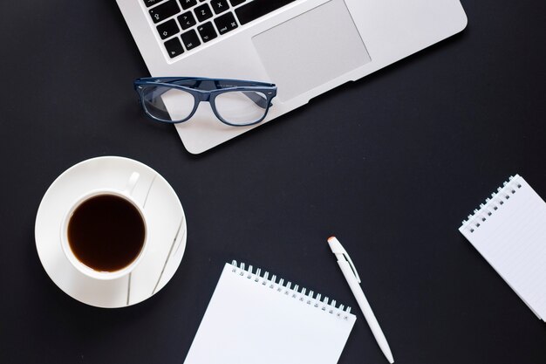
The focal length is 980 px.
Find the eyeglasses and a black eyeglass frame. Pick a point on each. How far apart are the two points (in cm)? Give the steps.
Eyeglasses: pixel (210, 91), depth ≈ 95.0 cm
Black eyeglass frame: pixel (208, 94), depth ≈ 95.0 cm
Gap in the image plane ≈ 0.4 cm
Depth gap = 95.0 − 95.0 = 0.0 cm
Total distance = √(gap in the image plane² + depth gap²) = √(0.4² + 0.0²) = 0.4 cm
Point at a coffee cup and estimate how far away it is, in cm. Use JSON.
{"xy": [105, 232], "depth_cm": 95.2}
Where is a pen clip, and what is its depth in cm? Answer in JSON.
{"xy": [343, 252], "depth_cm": 99.2}
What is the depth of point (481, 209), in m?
1.005
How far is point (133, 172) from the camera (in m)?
0.954
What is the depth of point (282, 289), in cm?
99.6
